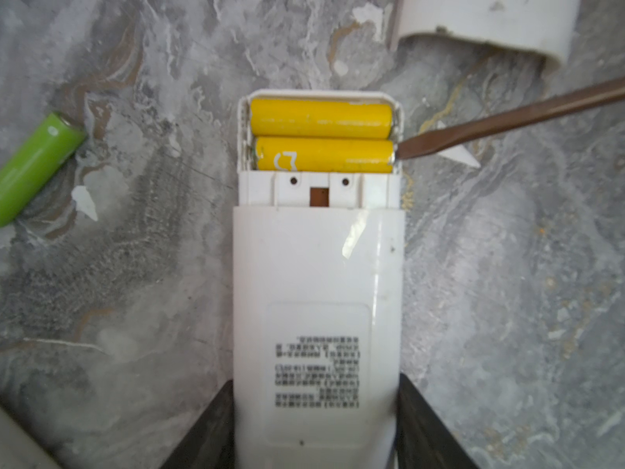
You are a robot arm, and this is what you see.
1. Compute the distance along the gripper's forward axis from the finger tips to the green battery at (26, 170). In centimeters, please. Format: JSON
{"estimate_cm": 3}
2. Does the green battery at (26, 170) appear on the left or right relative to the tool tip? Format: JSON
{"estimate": "left"}
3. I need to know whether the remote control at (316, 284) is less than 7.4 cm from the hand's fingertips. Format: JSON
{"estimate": true}
